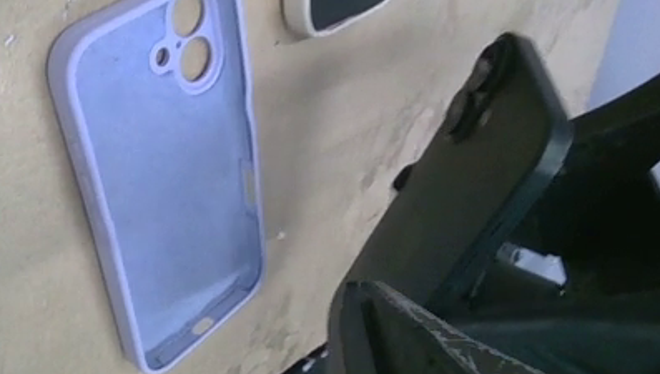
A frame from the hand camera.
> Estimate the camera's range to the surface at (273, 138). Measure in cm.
Somewhere near 31.2 cm.
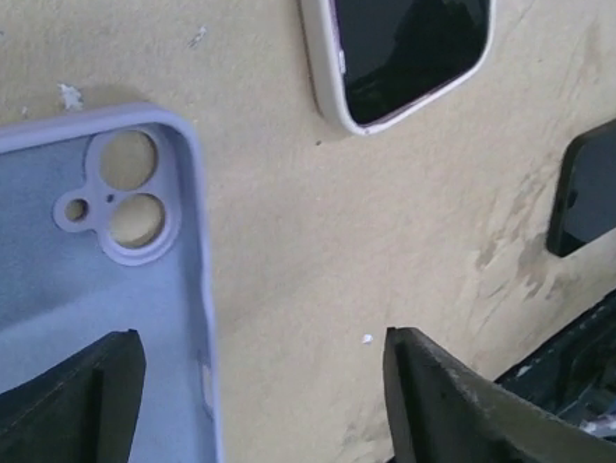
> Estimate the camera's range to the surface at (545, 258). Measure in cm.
Somewhere near 34.2 cm.
